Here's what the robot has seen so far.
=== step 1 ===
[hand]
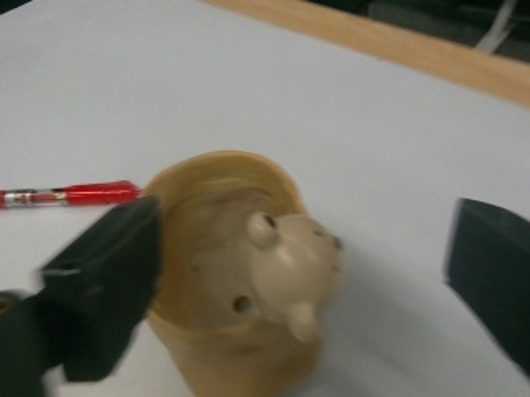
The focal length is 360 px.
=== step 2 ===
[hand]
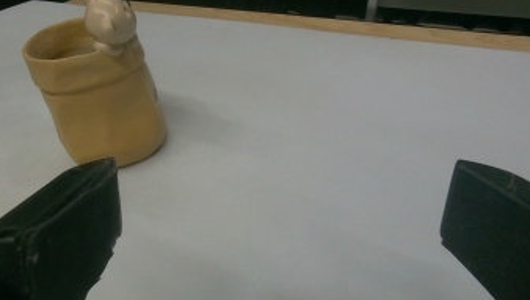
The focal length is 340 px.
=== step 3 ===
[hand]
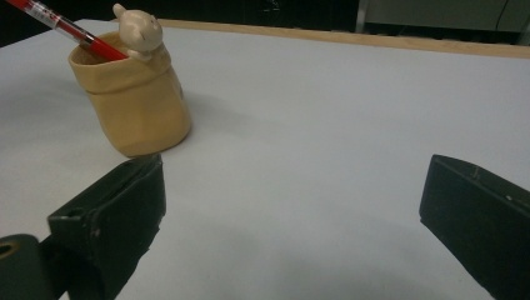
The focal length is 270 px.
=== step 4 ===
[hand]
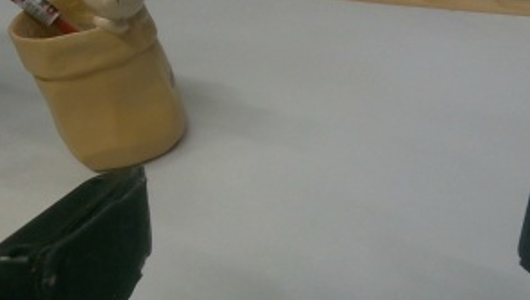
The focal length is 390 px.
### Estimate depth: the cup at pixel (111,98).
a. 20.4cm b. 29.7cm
a

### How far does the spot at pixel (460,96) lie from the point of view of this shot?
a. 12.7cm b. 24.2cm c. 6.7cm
b

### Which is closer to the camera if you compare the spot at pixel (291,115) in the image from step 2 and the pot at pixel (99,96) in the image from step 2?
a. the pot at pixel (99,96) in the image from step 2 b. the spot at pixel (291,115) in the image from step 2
a

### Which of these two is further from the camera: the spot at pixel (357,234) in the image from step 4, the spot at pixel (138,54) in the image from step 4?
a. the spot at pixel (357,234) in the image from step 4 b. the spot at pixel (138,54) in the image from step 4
b

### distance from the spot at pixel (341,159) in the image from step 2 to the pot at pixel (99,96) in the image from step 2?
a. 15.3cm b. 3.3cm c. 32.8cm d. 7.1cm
a

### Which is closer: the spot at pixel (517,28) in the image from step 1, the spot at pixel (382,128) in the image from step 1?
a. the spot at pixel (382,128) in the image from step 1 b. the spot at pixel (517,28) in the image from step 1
a

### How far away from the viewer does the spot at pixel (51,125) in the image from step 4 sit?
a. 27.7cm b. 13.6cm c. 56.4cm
a

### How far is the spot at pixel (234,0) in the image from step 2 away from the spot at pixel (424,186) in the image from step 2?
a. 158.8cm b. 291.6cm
a

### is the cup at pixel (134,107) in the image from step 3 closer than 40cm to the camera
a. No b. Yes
b

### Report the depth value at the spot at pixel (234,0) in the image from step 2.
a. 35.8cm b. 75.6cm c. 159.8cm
c

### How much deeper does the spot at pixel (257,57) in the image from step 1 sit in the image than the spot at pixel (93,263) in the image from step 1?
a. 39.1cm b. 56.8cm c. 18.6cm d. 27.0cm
d

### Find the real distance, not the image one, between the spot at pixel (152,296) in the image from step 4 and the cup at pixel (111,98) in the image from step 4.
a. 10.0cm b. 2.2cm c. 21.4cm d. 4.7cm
a

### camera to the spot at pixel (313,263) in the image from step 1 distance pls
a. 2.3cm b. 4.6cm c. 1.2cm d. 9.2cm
d

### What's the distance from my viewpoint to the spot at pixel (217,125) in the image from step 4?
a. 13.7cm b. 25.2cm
b

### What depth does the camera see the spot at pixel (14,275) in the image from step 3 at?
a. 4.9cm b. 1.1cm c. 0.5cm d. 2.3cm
a

